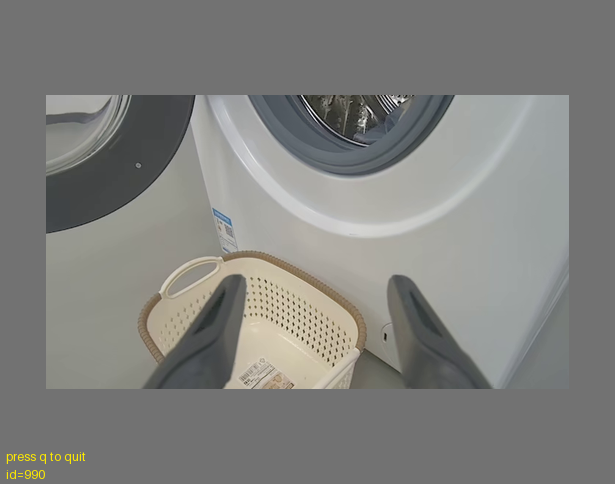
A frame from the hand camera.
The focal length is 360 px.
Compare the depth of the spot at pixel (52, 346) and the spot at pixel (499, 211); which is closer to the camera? Between the spot at pixel (52, 346) and the spot at pixel (499, 211), the one more in the foreground is the spot at pixel (499, 211).
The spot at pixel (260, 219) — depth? Measured from the camera, the spot at pixel (260, 219) is 58.3 centimeters away.
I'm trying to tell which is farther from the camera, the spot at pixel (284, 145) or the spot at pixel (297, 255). Given the spot at pixel (284, 145) and the spot at pixel (297, 255), the farther one from the lens is the spot at pixel (297, 255).
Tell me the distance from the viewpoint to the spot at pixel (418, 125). Along the camera's viewing axis, the spot at pixel (418, 125) is 32.7 centimeters out.
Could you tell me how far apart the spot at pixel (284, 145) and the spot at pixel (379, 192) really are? As the crow flies, the spot at pixel (284, 145) to the spot at pixel (379, 192) is 15.4 centimeters.
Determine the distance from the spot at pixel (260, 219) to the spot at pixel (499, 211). The actual distance between the spot at pixel (260, 219) and the spot at pixel (499, 211) is close to 37.0 centimeters.
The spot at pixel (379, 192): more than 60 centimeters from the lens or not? no
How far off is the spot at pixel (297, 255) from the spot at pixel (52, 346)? The actual distance between the spot at pixel (52, 346) and the spot at pixel (297, 255) is close to 44.3 centimeters.
